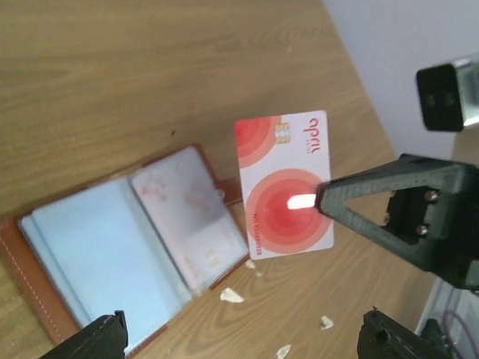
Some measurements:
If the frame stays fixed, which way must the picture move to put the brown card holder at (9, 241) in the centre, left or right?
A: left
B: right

B

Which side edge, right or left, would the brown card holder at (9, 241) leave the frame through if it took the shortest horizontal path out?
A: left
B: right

A

